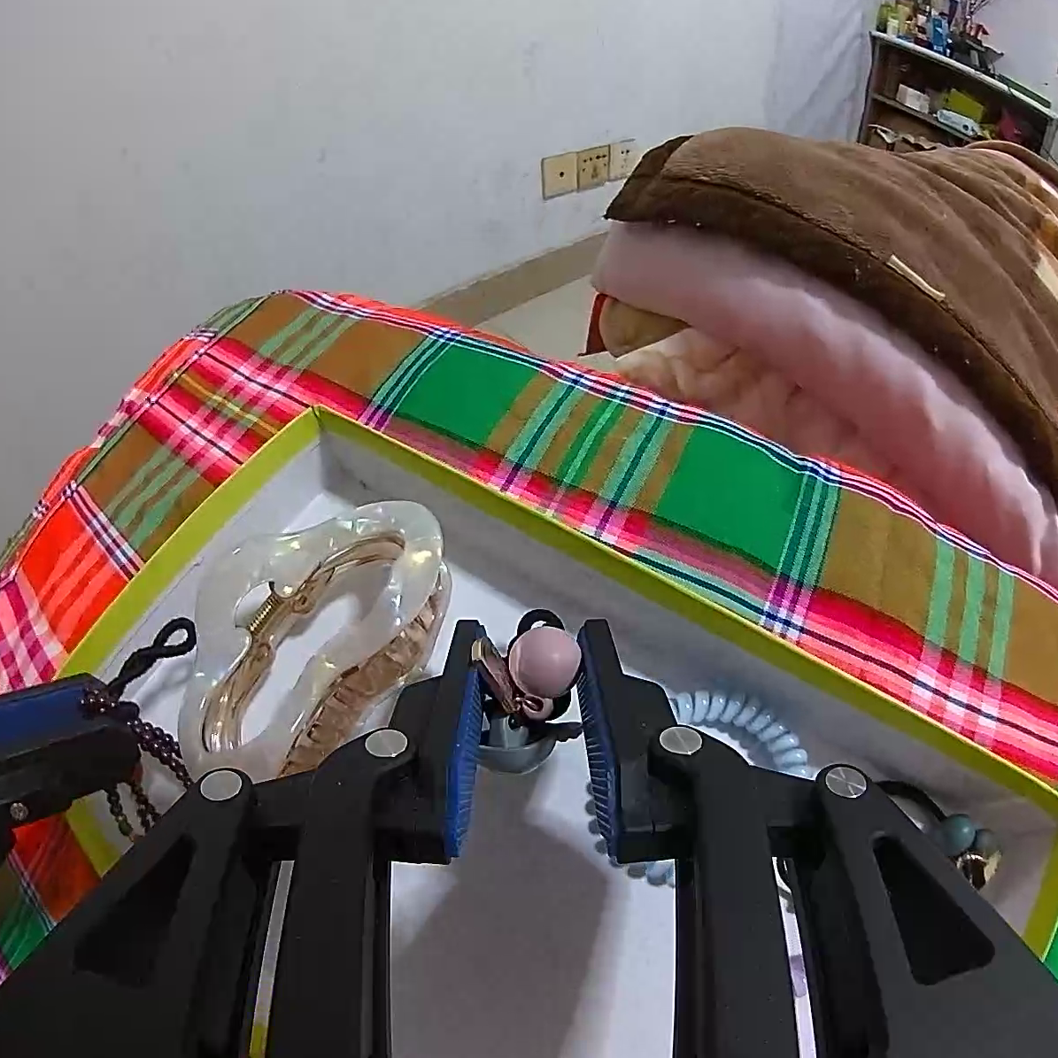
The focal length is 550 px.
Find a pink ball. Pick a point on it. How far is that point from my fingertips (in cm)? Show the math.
Where the fingertips would meet: pixel (530, 652), depth: about 12.9 cm
Pink ball: pixel (542, 660), depth: about 10.5 cm
Ahead = object depth - fingertip depth = 10.5 - 12.9 = -2.4 cm
Right of the fingertips: about 0.2 cm
Down from the fingertips: about -0.5 cm
Straight-line distance = sqrt(ahead^2 + right^2 + down^2) = sqrt((-2.4)^2 + 0.2^2 + (-0.5)^2) = 2.5 cm
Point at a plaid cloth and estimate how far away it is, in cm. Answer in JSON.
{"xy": [837, 564], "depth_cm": 15.4}
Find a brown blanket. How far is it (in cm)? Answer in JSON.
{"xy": [946, 240], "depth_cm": 26.0}
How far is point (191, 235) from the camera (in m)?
0.61
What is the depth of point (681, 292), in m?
0.33
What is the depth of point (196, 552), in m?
0.15
